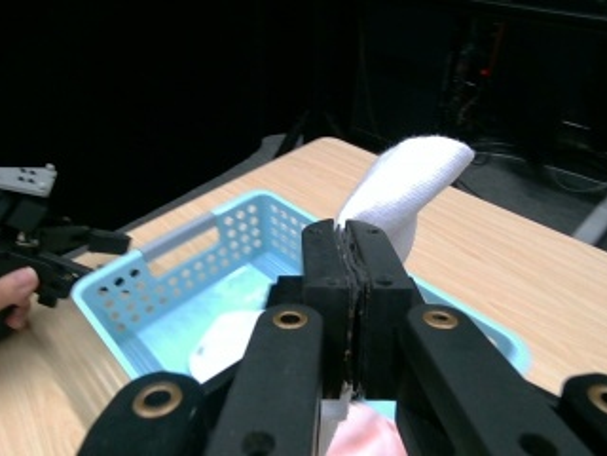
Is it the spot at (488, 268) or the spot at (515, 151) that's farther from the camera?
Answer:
the spot at (515, 151)
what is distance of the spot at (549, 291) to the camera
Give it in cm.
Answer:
43.3 cm
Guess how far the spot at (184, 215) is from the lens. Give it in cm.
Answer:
54.7 cm
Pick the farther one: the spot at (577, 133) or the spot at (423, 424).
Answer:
the spot at (577, 133)
